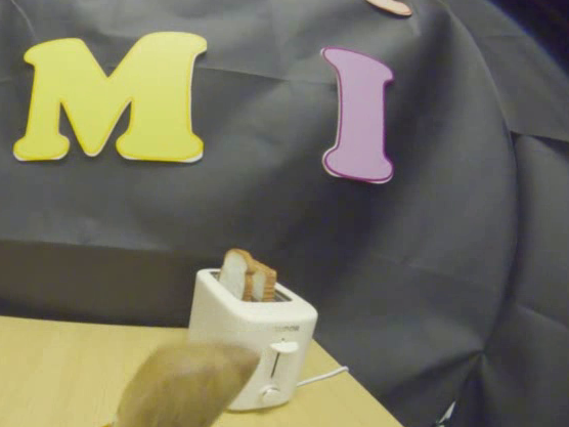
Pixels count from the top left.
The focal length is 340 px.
From the camera's viewpoint, the farther of the point at (393, 300) and the white toaster at (258, 335) is the point at (393, 300).
As far as I can tell, the point at (202, 177) is 56 centimeters from the camera.
Looking through the camera, the point at (159, 120) is about 55 centimeters away.
The camera's distance to the point at (208, 187) comes out to 57 centimeters.
The estimated depth of the point at (172, 168) from the camera is 55 centimeters.
Measured point to point, the point at (150, 70) and the white toaster at (258, 335) are 54 centimeters apart.
The point at (150, 70) sits 55 centimeters from the camera.
In this image, the depth of the point at (325, 147) is roughly 61 centimeters.
